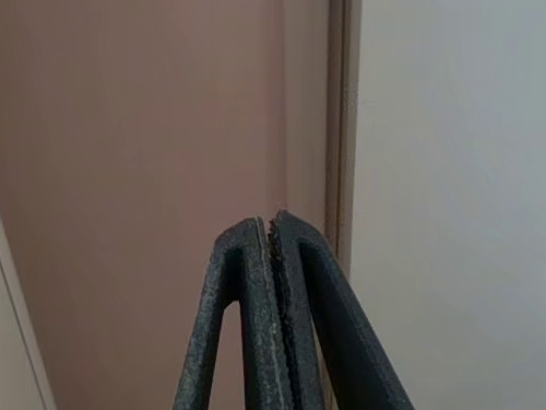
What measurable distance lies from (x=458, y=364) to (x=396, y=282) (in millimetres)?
122

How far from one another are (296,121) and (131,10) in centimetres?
16.1

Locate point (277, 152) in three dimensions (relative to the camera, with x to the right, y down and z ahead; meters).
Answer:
(0.002, -0.045, 0.636)

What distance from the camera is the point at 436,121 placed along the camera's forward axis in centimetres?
56.5

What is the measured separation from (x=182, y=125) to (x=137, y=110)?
41 mm

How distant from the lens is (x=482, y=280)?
0.639 m

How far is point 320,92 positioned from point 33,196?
28.1 cm

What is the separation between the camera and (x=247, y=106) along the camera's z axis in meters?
0.616

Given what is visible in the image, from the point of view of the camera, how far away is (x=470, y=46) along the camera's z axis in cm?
54.2

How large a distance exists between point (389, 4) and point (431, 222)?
7.12 inches

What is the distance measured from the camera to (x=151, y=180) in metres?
0.648

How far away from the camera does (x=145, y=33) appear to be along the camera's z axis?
1.912 feet

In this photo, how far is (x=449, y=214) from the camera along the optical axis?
60.3 cm

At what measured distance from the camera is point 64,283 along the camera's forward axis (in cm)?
70.1

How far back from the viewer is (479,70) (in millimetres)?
549

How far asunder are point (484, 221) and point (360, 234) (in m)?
0.101

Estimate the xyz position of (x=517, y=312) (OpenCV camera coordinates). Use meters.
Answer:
(0.219, 0.098, 0.660)

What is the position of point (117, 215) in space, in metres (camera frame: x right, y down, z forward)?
(-0.149, 0.011, 0.665)
